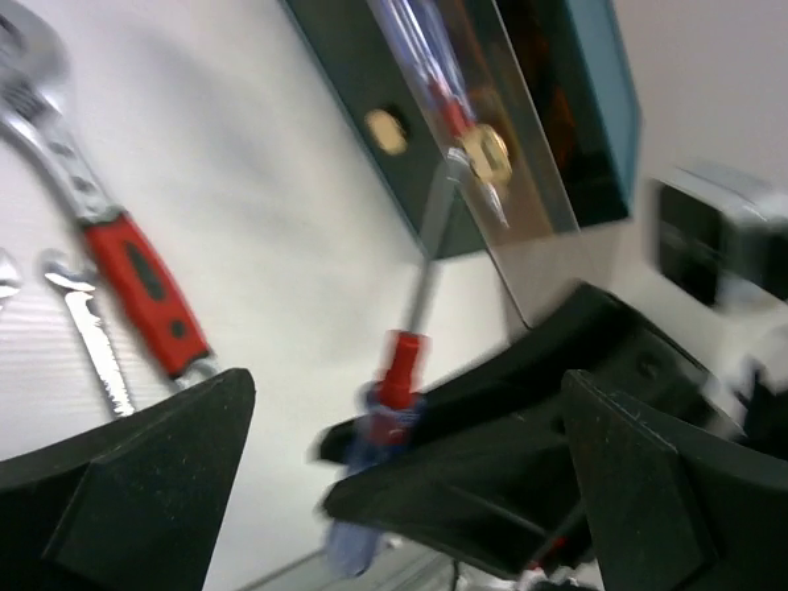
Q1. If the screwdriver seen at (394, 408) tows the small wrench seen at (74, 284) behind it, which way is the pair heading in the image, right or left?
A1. right

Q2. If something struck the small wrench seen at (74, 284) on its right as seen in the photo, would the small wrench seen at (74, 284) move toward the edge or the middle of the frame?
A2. the edge

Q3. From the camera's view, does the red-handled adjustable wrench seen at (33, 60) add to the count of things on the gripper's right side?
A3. no

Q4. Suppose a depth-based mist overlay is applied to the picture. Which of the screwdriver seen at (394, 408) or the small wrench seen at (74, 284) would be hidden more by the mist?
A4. the small wrench

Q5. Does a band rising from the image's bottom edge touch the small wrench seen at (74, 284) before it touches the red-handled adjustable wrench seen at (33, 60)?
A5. yes

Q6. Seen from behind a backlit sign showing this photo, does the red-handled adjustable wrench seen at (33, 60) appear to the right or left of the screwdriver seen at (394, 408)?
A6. right

